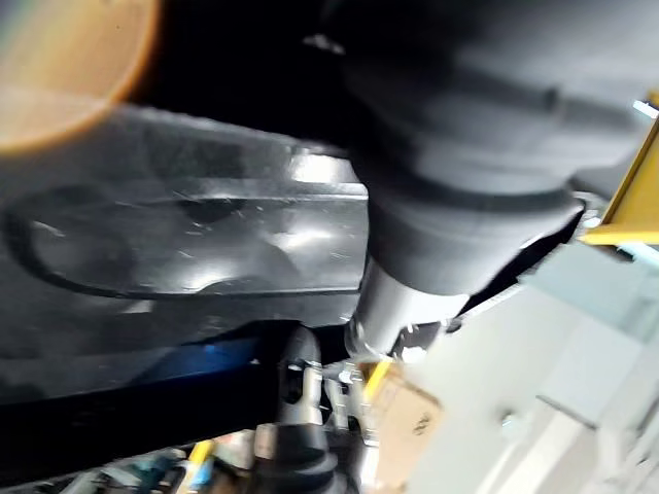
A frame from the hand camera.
### From the camera's point of view, which is nearer: pixel (318, 189) or pixel (439, 226)? Tell me briefly.
Pixel (439, 226) is nearer.

### From the camera's point of view, which is nearer: pixel (171, 188) or pixel (446, 249)? Tell me briefly.
Pixel (446, 249) is nearer.

### From the camera's point of view, which is nearer: pixel (67, 218) or pixel (10, 137)? Tell me briefly.
Pixel (10, 137) is nearer.

### Let me know the depth of pixel (72, 39). Tell me briefly.
7.6cm or so.

### How far is it from pixel (439, 226) over to pixel (10, 137)? Tell me briefly.
Roughly 12.1cm.

